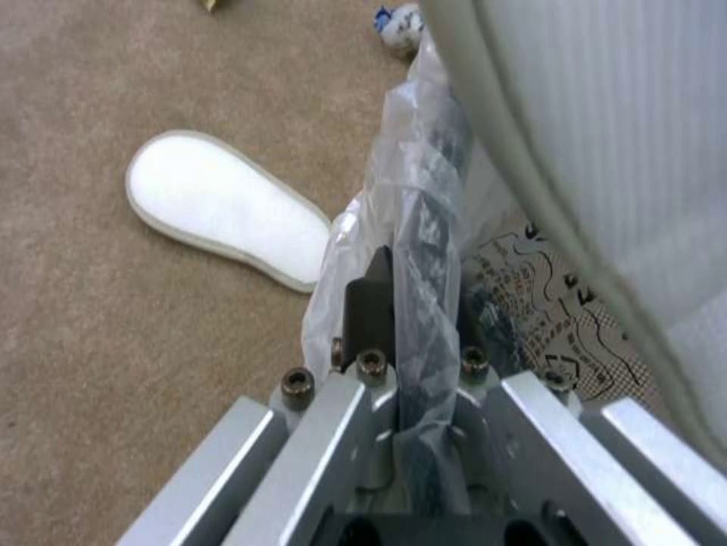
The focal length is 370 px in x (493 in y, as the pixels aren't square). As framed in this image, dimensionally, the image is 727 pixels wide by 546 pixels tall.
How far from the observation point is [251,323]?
40.9cm

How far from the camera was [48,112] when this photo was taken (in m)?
0.466

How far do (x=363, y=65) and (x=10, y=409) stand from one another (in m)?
0.546

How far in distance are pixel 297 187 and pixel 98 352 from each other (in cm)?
26.1

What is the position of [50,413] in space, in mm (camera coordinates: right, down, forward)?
(-297, 98, 344)

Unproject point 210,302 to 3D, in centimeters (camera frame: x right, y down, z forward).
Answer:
(-17.1, 2.3, 41.0)

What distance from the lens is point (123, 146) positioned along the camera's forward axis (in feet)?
1.530

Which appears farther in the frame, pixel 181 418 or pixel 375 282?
pixel 181 418

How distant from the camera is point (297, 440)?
7.4 cm

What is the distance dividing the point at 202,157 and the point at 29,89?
251 mm

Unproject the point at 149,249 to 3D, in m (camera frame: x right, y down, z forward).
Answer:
(-0.247, -0.023, 0.421)

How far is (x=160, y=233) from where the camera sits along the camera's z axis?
1.412ft

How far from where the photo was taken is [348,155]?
52.2 cm

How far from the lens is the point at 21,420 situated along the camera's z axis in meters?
0.338

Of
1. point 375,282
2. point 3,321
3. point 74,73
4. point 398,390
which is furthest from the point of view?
point 74,73

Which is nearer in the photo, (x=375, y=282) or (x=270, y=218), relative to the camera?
(x=375, y=282)

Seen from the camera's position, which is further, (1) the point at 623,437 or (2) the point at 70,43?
(2) the point at 70,43

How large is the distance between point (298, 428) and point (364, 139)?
0.492 m

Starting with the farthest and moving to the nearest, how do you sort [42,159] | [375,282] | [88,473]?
[42,159]
[88,473]
[375,282]

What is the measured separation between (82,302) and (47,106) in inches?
9.07

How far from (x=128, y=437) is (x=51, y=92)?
0.374 meters

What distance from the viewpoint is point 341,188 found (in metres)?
0.498

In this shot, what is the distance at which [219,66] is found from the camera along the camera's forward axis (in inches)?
21.47
